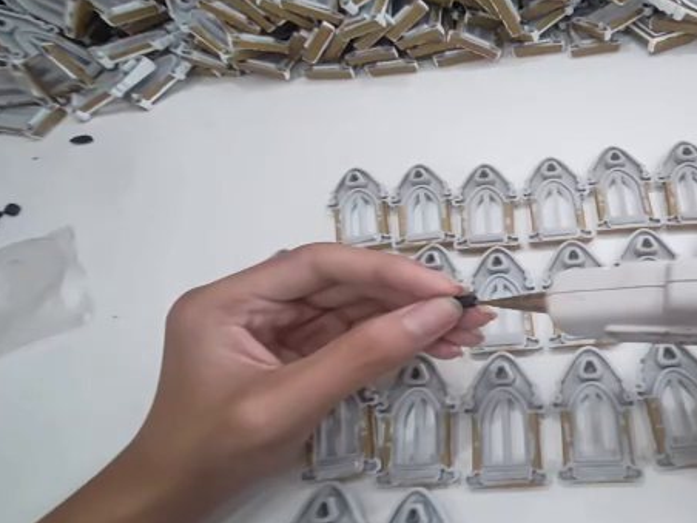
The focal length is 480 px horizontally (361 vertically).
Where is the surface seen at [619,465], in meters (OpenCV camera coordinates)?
(0.108, 0.115, 0.174)

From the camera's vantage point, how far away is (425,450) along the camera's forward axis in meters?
0.22

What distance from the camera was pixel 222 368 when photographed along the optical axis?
18.0cm

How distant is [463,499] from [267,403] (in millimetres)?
117

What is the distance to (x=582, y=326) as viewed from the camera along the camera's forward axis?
117mm

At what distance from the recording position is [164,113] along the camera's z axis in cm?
43.7

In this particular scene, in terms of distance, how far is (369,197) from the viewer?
31.2 cm

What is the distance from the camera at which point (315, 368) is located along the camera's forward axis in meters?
0.16

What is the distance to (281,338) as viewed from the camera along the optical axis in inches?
8.08

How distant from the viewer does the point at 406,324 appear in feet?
0.53

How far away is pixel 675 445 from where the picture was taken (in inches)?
6.70

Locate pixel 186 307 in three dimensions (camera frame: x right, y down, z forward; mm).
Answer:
(-49, 21, 192)

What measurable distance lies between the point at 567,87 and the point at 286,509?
358 millimetres

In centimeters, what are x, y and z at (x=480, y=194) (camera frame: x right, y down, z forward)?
(7.5, -5.4, 28.4)

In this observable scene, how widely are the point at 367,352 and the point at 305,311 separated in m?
0.05
